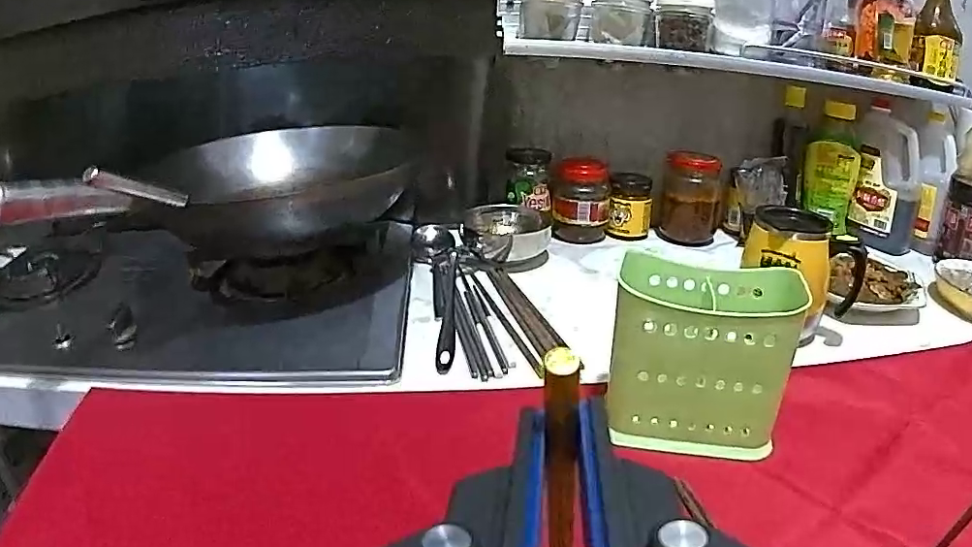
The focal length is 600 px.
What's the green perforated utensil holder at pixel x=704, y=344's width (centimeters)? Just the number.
13
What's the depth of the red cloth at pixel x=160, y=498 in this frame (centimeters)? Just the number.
34
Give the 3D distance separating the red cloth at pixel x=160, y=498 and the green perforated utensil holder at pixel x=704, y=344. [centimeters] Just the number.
41
